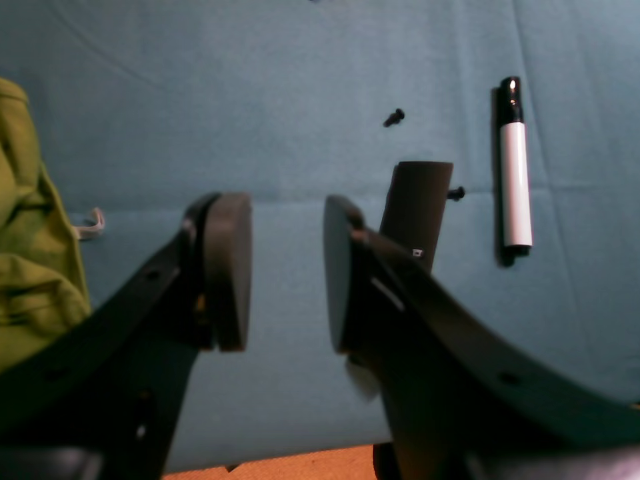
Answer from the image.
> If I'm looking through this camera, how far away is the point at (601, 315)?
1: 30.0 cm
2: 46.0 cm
1
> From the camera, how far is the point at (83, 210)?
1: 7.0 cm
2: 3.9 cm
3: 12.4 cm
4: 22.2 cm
4
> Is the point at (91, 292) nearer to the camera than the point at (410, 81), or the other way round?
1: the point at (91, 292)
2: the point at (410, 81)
1
